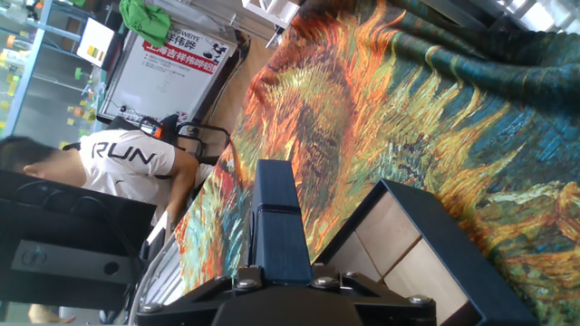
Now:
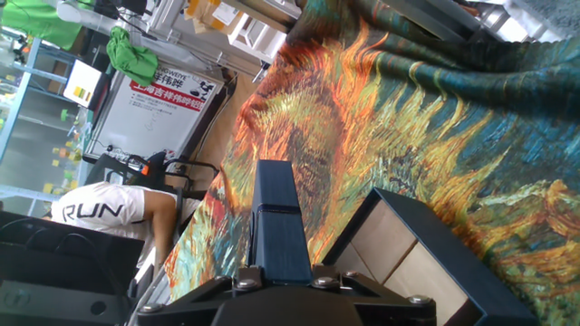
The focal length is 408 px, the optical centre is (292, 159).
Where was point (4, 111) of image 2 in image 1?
[20, 69]
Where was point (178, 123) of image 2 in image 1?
[191, 86]
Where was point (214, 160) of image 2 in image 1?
[226, 125]
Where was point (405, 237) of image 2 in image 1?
[410, 232]
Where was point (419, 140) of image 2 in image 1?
[431, 128]
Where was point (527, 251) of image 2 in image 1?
[534, 252]
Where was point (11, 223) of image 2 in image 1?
[26, 185]
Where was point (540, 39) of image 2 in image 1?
[567, 29]
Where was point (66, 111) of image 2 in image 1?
[80, 70]
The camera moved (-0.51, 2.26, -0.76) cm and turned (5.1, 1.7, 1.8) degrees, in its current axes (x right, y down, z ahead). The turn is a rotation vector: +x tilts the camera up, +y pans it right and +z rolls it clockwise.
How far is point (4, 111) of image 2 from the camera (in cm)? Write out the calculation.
Same point in image 1: (20, 69)
Lens distortion: small
Without the rotation = (20, 69) rotated by (-5.1, -1.7, -1.8) degrees = (4, 114)
Parallax in y = 114 - 111 = 3 px, too small to triangulate
Estimated depth ~ 354.4 cm
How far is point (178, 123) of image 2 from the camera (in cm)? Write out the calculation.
Same point in image 1: (191, 86)
Lens distortion: small
Without the rotation = (191, 86) rotated by (-5.1, -1.7, -1.8) degrees = (178, 126)
Parallax in y = 126 - 123 = 3 px, too small to triangulate
Estimated depth ~ 323.5 cm
